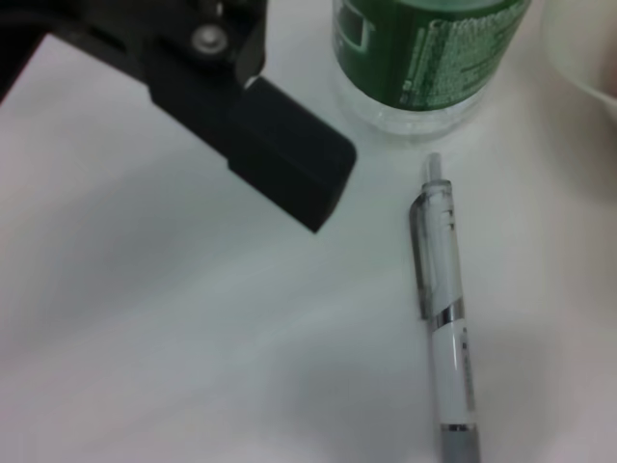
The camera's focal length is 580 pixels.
Query: Could you tell me how far apart pixel (x=59, y=161) and pixel (x=435, y=386) really are in inches? No need to be exact.
Result: Roughly 6 in.
Query: Let me check the distance from the pen at pixel (x=444, y=309) to pixel (x=578, y=288). (in inches) No need to be exact.
Result: Roughly 2 in.
Query: I want to know how far the pen at pixel (x=444, y=309) is from the camera. (in inches) No need to be exact.
Result: Roughly 8 in.
Query: Could you work out the distance between pixel (x=59, y=275) and pixel (x=67, y=64) in inches? No need to be exact.
Result: Roughly 3 in.
